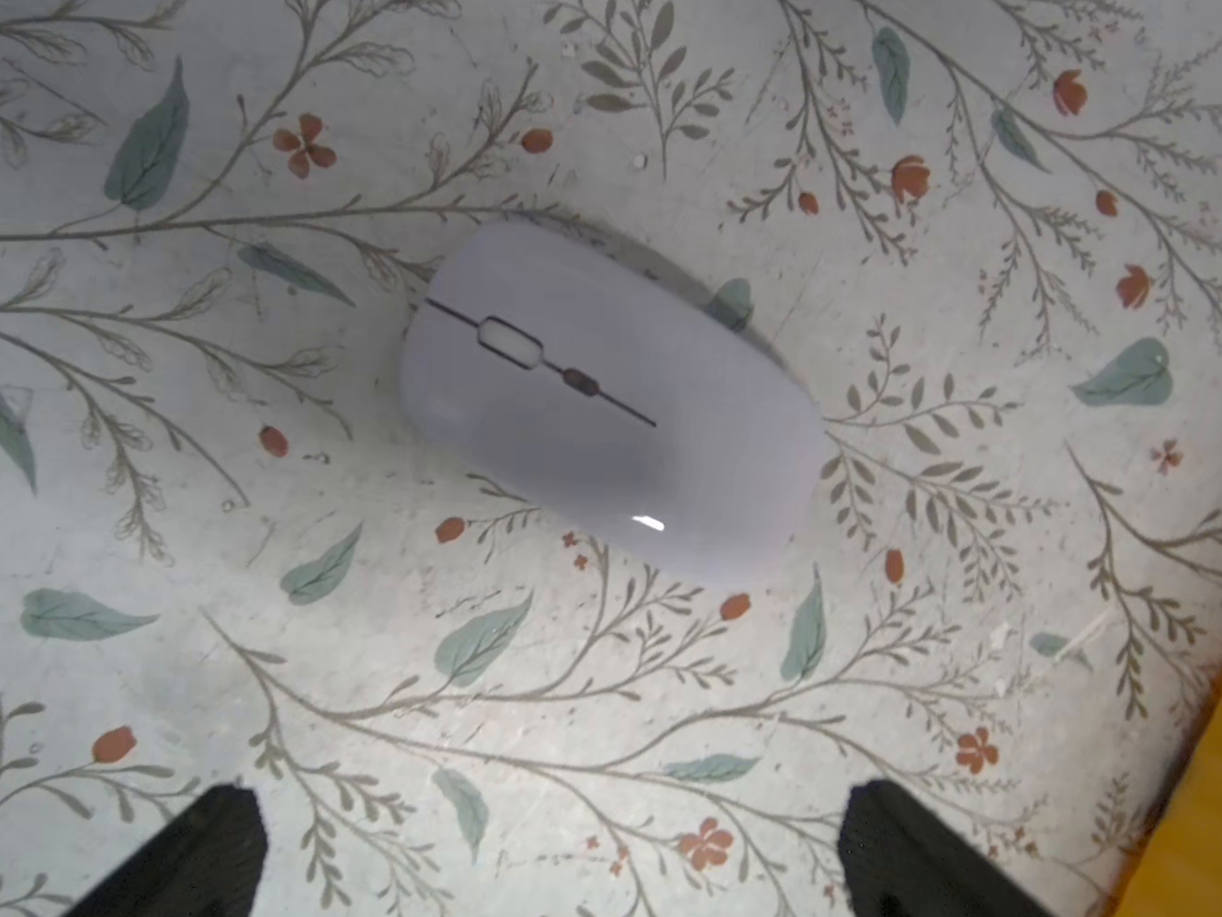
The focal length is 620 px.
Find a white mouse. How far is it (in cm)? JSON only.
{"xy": [584, 385], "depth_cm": 14.0}
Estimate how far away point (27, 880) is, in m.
0.159
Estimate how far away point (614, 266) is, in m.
0.145
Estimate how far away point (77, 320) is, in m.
0.150
